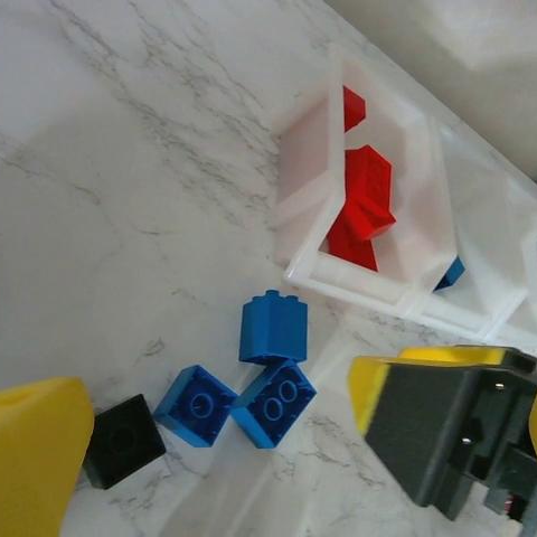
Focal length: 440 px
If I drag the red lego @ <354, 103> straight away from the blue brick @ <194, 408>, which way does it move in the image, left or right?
Right.

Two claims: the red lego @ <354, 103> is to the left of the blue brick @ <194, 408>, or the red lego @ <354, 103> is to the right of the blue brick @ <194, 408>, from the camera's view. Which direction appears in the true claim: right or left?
Right.

